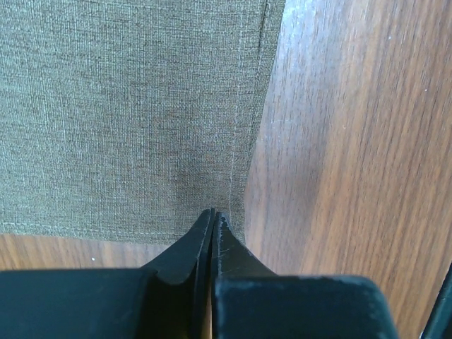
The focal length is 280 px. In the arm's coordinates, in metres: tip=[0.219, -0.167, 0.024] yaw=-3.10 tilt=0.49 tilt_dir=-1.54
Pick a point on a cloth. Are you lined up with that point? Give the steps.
Cloth: at (132, 99)
Going straight down, the gripper lands at: (216, 206)
Error right in the image ≈ -0.042 m
Error up in the image ≈ 0.061 m
Image right, in the arm's axes = (cos(yaw), sin(yaw)) = (cos(-3.10), sin(-3.10)) = (-0.999, -0.042)
Image up, in the arm's axes = (-sin(yaw), cos(yaw)) = (0.042, -0.999)
Move = error right × image right + error up × image up = -0.042 × (-0.999, -0.042) + 0.061 × (0.042, -0.999) = (0.045, -0.059) m
Target = tip + move = (0.219, -0.167) + (0.045, -0.059) = (0.264, -0.226) m
Length of the move = √(0.045² + (-0.059)²) = 0.074 m
Lined up (within 0.02 m)? 0.074 ≥ 0.02, so no
